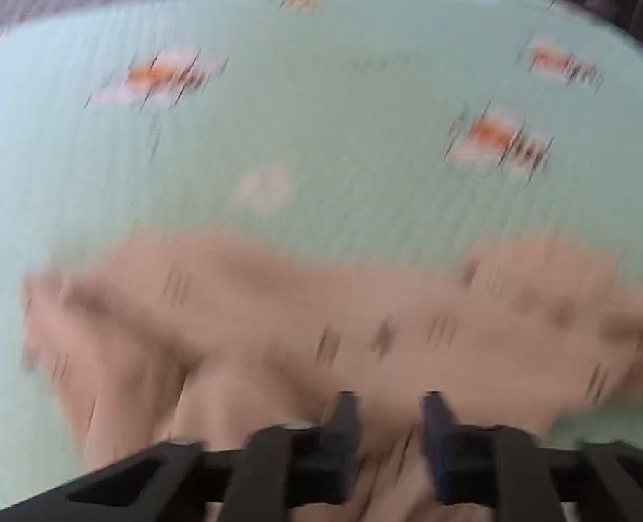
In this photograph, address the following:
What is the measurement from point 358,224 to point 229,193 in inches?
3.88

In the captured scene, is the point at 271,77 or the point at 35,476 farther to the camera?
the point at 271,77

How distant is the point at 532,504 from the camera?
7.0 cm

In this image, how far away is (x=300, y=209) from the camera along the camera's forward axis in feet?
1.208

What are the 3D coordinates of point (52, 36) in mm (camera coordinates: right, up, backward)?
(-419, 339, -670)

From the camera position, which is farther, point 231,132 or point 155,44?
point 155,44

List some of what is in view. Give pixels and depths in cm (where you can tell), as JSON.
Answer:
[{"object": "mint-green bedspread", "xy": [327, 117], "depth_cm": 47.7}, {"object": "beige garment", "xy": [327, 320]}]

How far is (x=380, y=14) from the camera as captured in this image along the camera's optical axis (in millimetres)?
754

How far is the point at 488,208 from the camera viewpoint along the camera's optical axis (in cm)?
37.9

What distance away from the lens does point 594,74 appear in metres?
0.653

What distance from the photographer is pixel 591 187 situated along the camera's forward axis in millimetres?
417

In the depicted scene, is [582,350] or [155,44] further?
[155,44]

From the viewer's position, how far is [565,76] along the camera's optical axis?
62.5cm

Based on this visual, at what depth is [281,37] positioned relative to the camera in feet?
2.112

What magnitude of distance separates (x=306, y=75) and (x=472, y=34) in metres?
0.320

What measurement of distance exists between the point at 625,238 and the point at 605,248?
0.031 meters

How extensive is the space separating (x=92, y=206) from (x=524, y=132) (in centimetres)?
39.9

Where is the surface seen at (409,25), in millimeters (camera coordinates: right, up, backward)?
(123, 352, -716)
